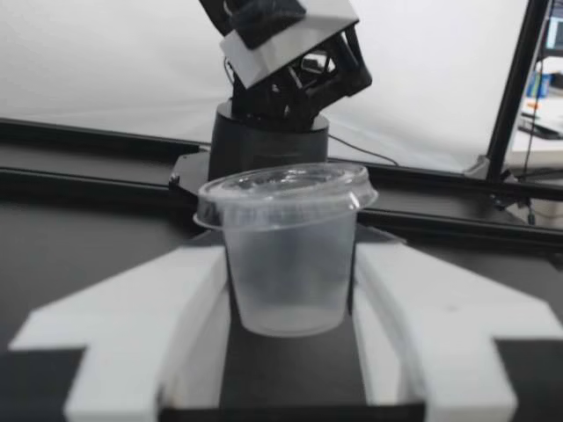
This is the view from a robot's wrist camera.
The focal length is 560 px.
Question: How far apart are the spot at (93, 67) and the spot at (189, 84) in real space, point to point? (Unit: centimeters)
Answer: Approx. 13.1 centimetres

Question: Please tell me the depth of the spot at (84, 266) as seen from the camera. (Unit: centimeters)
Answer: Approx. 43.2 centimetres

Question: distance from camera to the spot at (435, 69)? (Unit: centimeters)
Answer: Approx. 74.5 centimetres

Question: Give me the range from the camera to the spot at (77, 22). (Unit: centimeters)
Answer: Approx. 73.8 centimetres

Question: How far is the spot at (84, 266) to the spot at (442, 135)? (Unit: centimeters)
Answer: Approx. 51.8 centimetres

Question: Give me the depth of the spot at (93, 67). (Unit: centimeters)
Answer: Approx. 76.5 centimetres

